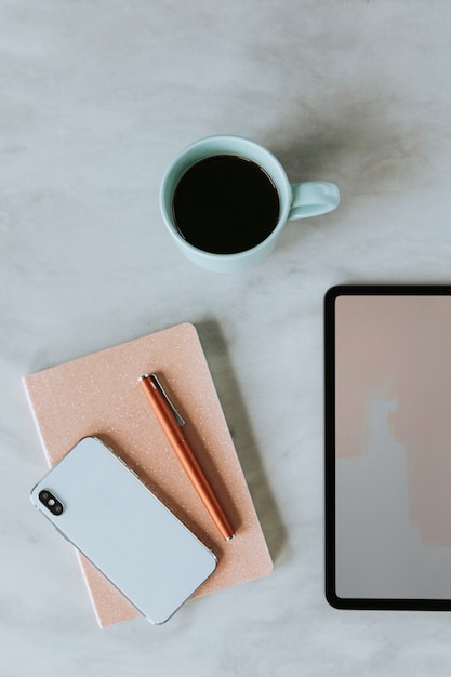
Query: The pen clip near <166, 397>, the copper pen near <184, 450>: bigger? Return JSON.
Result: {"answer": "copper pen"}
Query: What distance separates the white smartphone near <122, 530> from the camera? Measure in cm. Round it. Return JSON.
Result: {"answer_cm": 82}
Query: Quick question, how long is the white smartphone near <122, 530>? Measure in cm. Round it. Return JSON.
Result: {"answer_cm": 14}
